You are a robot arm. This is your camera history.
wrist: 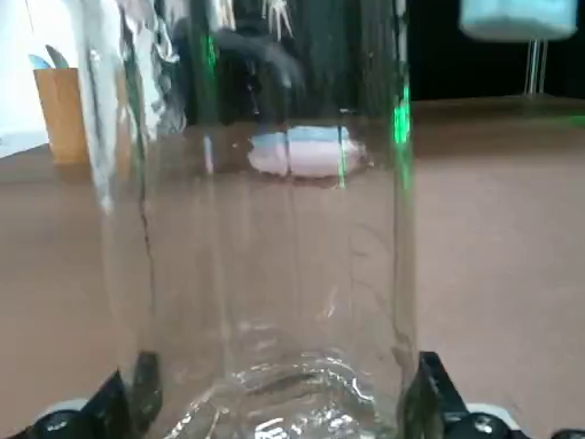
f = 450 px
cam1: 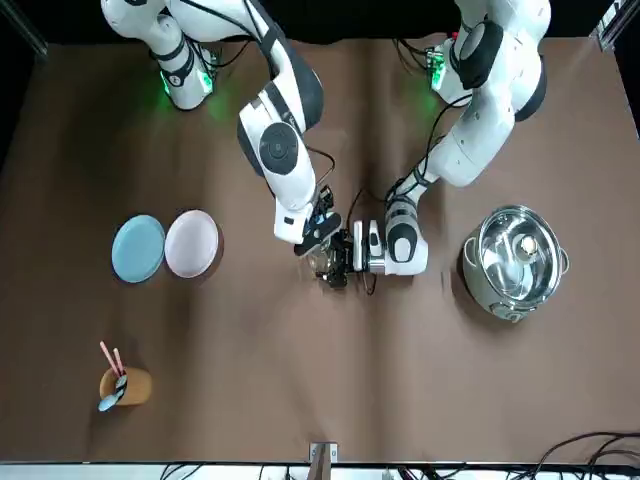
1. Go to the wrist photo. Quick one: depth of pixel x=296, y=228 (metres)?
0.162 m
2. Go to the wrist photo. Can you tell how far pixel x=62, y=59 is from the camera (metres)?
0.619 m
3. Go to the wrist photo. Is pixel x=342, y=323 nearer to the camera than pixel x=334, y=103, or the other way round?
Pixel x=342, y=323
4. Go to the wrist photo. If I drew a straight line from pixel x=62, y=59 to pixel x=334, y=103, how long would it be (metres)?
0.577 m
